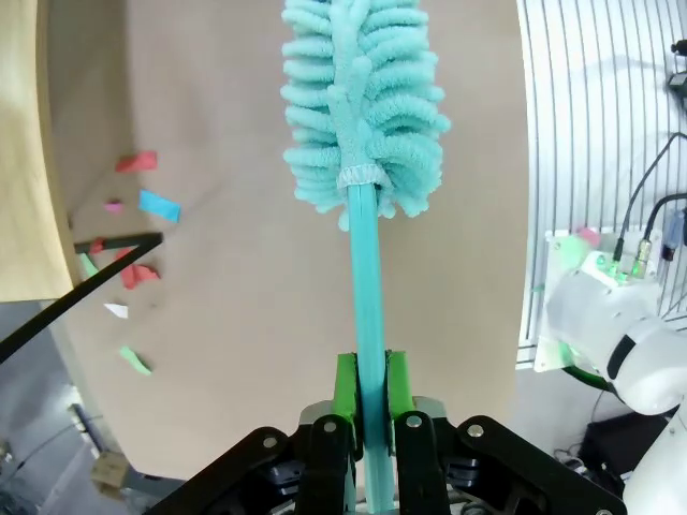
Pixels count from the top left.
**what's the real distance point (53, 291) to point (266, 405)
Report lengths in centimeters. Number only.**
30.2

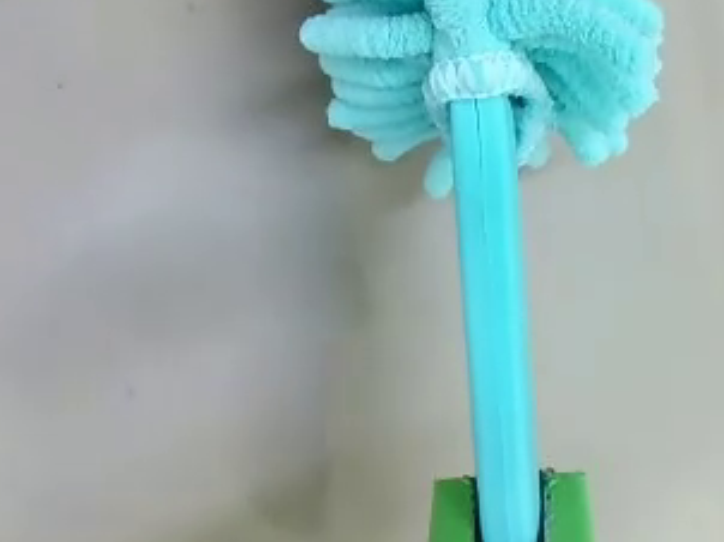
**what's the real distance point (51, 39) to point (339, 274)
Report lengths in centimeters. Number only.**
9.4

